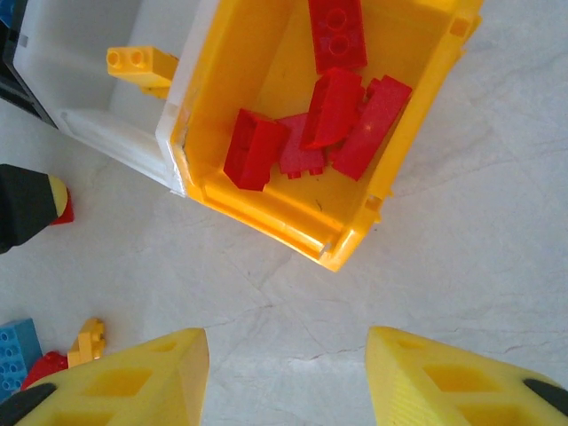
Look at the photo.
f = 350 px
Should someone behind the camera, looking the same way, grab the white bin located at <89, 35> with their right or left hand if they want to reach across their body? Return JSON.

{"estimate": "right"}

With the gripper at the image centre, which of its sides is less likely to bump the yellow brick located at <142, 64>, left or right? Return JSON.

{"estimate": "right"}

